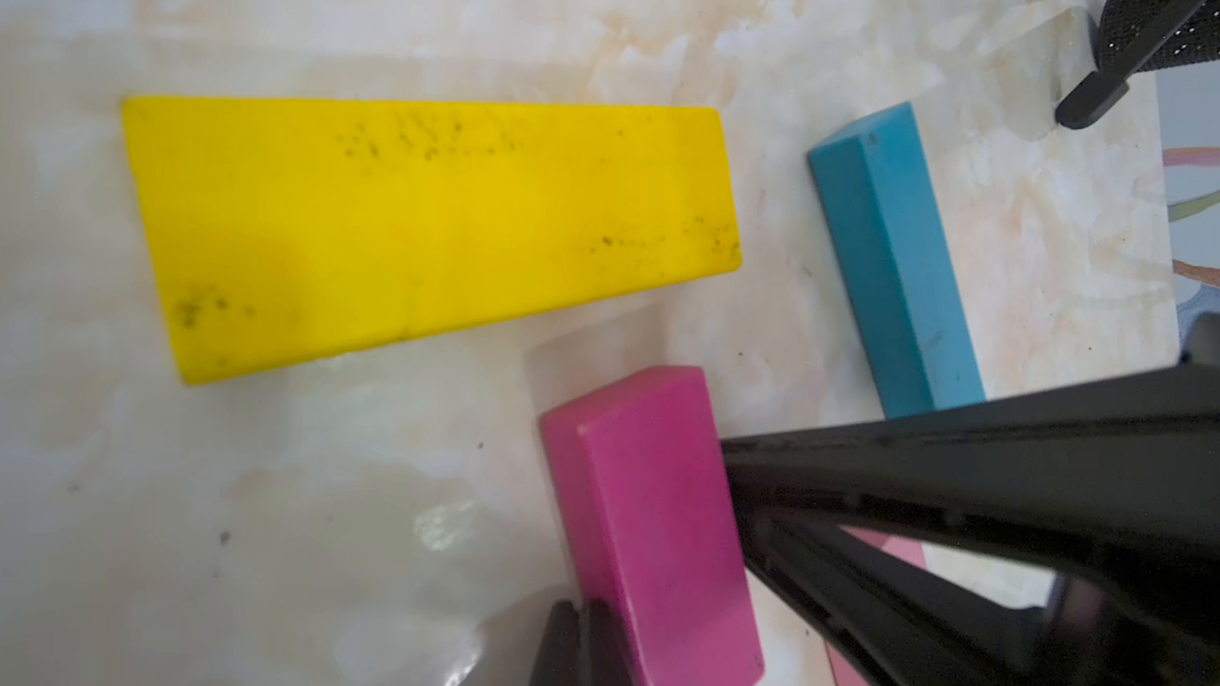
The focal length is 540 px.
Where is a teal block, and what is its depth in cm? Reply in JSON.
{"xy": [867, 161], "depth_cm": 12.9}
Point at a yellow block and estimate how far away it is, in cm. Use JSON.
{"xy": [342, 224], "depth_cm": 6.5}
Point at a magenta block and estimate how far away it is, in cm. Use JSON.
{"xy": [633, 450], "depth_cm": 8.5}
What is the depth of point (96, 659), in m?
0.06
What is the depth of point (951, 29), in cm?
18.5
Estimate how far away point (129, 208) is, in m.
0.07
